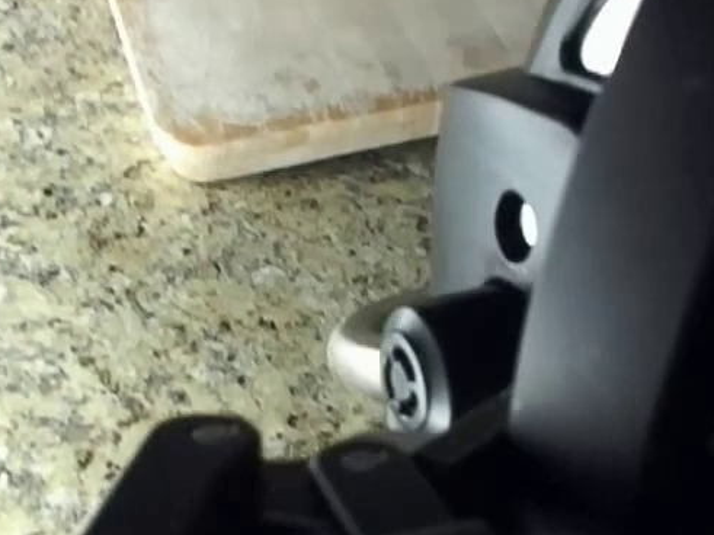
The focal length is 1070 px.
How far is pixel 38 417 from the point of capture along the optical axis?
482 mm

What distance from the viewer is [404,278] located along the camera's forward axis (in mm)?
558

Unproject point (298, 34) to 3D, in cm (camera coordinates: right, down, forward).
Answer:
(-3.4, -13.7, 63.2)

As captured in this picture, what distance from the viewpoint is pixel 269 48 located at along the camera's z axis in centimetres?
62.3

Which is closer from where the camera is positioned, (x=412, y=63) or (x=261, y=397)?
(x=261, y=397)

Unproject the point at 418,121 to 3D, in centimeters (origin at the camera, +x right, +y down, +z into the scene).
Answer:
(3.5, -8.3, 60.9)

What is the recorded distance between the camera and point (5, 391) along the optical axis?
0.49 m

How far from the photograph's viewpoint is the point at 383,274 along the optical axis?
560 mm

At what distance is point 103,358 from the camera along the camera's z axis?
1.664ft

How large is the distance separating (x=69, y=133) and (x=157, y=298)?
0.13m

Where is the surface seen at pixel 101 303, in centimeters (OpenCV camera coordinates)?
(-12.6, 1.8, 52.9)

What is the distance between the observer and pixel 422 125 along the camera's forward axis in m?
0.61

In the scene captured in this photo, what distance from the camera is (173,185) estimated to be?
1.930ft

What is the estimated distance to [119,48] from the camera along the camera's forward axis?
2.155 ft

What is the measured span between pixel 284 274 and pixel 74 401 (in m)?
0.13

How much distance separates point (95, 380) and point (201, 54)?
211 millimetres

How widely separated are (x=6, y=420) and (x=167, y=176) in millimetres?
173

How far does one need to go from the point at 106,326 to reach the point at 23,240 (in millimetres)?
70

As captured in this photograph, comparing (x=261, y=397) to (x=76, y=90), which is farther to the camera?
(x=76, y=90)

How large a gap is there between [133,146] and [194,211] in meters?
0.06
